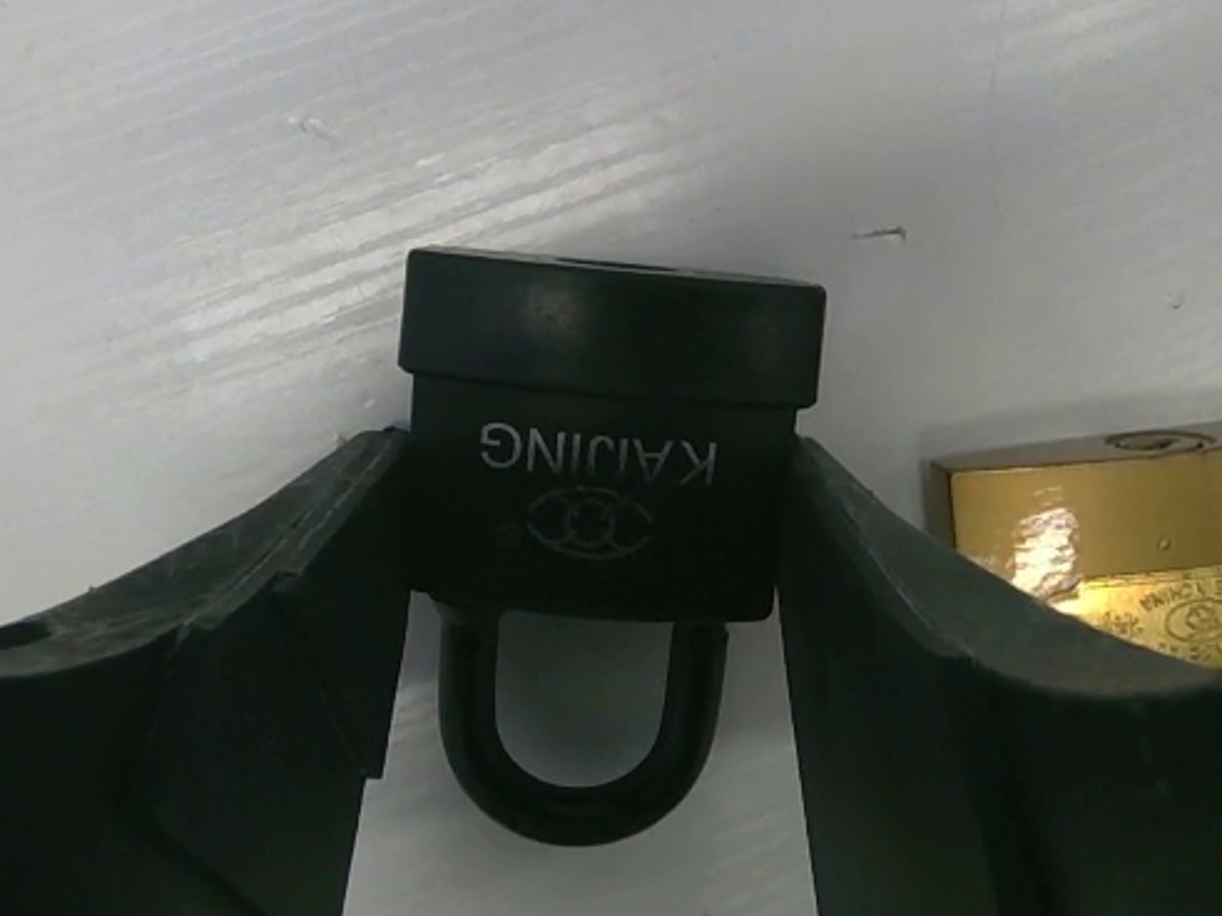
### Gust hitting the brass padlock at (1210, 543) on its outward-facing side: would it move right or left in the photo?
left

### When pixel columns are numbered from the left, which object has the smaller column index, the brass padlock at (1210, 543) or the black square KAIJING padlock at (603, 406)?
the black square KAIJING padlock

